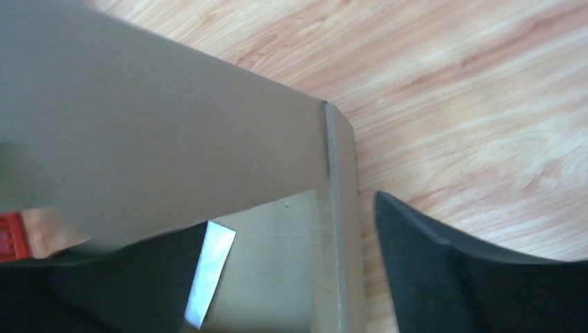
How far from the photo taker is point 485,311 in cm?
6.3

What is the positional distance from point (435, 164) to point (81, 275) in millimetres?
237

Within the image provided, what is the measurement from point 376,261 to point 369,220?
0.03m

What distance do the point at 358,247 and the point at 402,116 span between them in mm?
116

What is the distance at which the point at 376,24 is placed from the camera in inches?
10.82

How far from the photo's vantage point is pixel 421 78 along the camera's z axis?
250 mm

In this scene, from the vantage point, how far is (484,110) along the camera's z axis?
0.23m

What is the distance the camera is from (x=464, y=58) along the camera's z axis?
9.41 inches

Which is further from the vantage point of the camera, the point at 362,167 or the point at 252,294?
the point at 252,294

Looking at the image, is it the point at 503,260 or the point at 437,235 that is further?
the point at 437,235

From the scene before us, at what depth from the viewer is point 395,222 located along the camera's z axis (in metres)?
0.12

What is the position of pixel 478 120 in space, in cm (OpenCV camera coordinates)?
(14.5, -3.4, 22.8)

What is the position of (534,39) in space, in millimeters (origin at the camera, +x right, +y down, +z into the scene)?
(183, -94, 221)

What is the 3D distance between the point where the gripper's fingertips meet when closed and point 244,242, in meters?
0.16

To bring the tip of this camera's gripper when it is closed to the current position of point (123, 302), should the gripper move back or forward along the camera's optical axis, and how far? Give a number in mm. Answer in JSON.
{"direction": "back", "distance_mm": 73}

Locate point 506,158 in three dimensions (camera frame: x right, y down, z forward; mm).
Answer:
(158, -5, 216)

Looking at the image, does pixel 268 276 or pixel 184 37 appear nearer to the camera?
pixel 268 276

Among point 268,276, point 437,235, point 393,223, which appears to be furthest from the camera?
point 268,276

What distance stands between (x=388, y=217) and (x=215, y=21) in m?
0.34

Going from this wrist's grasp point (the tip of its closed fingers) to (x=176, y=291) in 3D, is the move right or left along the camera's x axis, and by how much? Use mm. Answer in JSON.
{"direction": "left", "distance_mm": 36}

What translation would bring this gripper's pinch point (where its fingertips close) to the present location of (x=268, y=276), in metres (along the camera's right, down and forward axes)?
(-0.015, 0.086, 0.128)

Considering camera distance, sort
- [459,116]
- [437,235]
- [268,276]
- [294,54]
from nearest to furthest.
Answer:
[437,235]
[459,116]
[268,276]
[294,54]

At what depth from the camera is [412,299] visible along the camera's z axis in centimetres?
10.1

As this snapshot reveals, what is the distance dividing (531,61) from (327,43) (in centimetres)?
16.6

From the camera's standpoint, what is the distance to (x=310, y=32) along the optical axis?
0.995 feet

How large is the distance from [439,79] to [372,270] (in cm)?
16.7

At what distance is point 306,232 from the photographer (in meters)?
0.27
